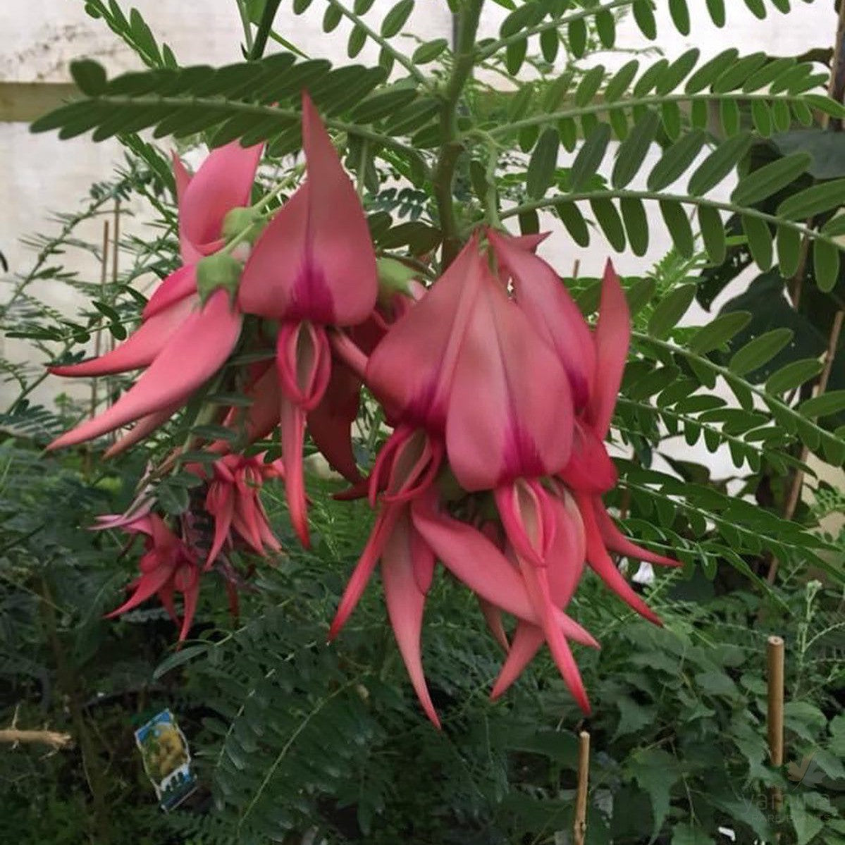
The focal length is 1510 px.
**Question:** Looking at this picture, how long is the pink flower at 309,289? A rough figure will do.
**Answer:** 11 centimeters

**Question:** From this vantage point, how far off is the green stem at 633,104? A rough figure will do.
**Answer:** 50 centimeters

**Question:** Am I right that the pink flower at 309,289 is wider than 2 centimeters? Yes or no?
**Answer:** Yes

